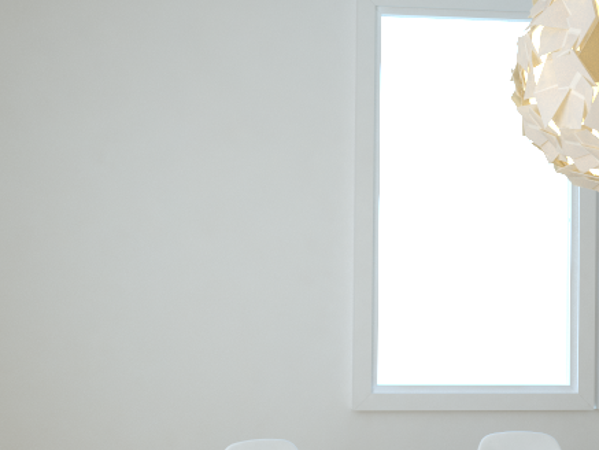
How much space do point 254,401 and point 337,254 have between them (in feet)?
2.07

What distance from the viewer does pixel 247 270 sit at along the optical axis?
14.8ft

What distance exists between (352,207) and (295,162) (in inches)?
10.8

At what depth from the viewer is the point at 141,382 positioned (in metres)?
4.45

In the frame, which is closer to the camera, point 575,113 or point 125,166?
point 575,113

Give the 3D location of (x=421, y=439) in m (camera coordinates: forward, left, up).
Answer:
(4.57, -0.46, -0.81)

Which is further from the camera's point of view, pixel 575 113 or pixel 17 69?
pixel 17 69

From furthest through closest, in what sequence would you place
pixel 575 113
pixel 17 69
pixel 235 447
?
1. pixel 17 69
2. pixel 235 447
3. pixel 575 113

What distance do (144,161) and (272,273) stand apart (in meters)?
0.63

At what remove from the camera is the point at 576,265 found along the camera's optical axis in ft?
15.2

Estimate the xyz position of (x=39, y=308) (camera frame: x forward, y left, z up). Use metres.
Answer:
(4.41, 0.95, -0.30)

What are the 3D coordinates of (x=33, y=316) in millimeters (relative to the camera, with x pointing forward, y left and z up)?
(4403, 967, -332)

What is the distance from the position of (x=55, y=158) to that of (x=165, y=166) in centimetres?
40

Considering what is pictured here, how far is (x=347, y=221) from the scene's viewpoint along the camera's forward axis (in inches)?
180

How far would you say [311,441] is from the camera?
178 inches

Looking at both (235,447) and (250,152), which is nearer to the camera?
(235,447)

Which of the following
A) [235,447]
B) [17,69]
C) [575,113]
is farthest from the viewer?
[17,69]

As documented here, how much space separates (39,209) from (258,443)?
132 centimetres

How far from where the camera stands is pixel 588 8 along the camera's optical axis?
2.70 m

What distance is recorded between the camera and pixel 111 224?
14.6ft

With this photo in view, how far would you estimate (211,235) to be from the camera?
450 cm

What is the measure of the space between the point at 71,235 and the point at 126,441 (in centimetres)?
78

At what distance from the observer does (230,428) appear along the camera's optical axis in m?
4.48
